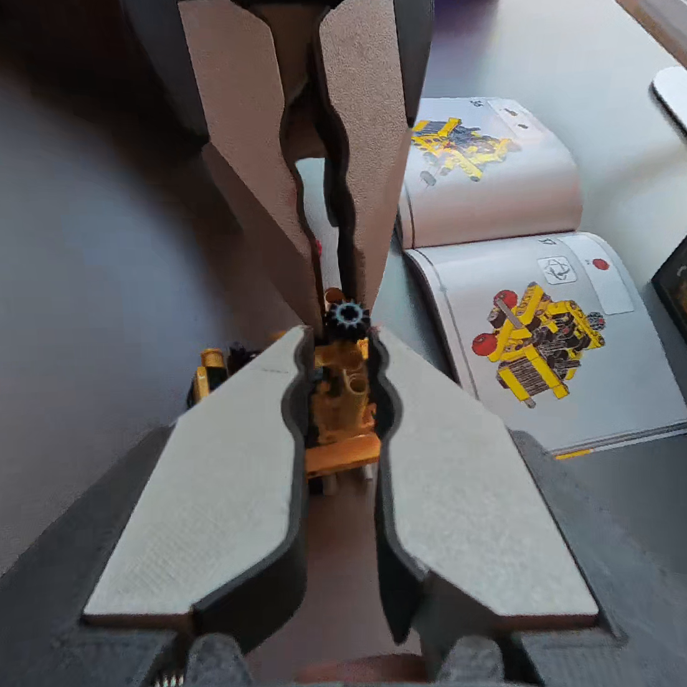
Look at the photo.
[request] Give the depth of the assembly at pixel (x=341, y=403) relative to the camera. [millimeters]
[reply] approximately 155 millimetres
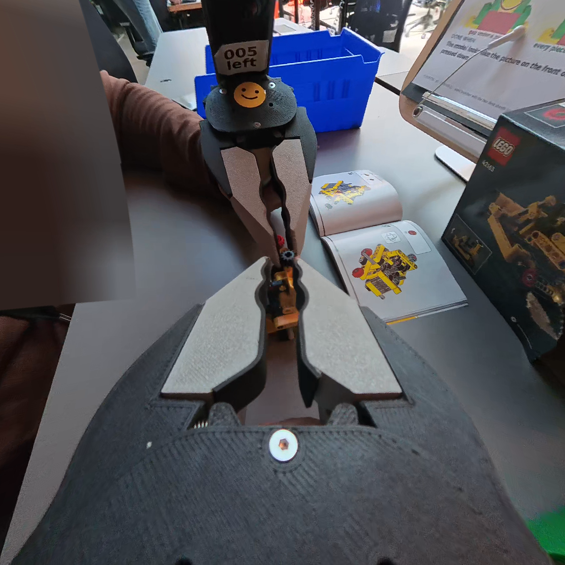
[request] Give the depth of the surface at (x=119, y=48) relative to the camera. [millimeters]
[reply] approximately 1408 millimetres
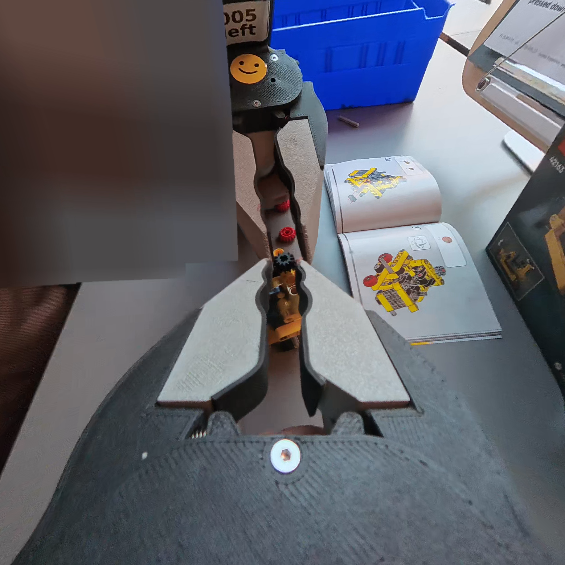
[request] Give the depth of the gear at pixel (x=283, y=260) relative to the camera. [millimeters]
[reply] approximately 154 millimetres
